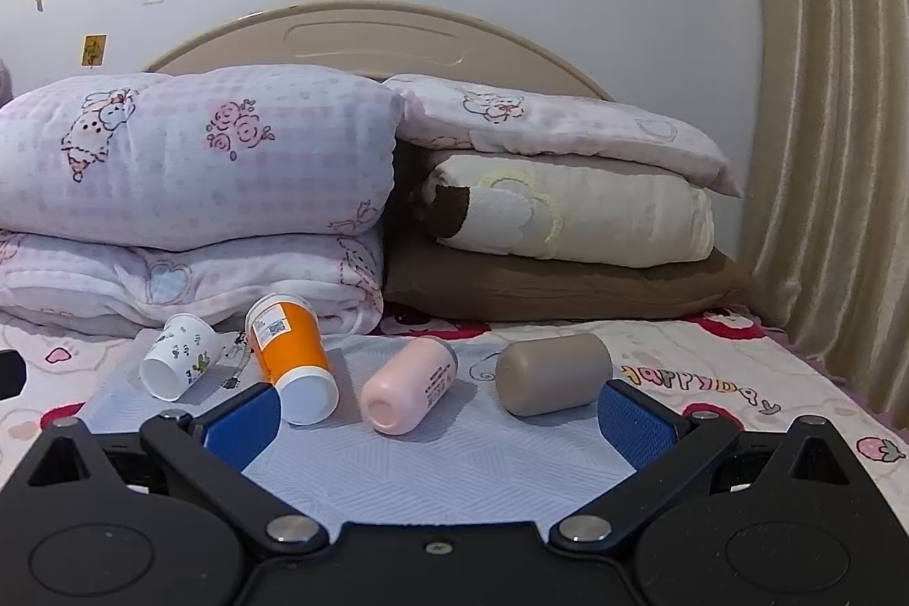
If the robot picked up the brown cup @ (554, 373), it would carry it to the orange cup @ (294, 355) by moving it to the left in the frame.
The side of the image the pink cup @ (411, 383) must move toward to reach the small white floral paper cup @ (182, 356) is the left.
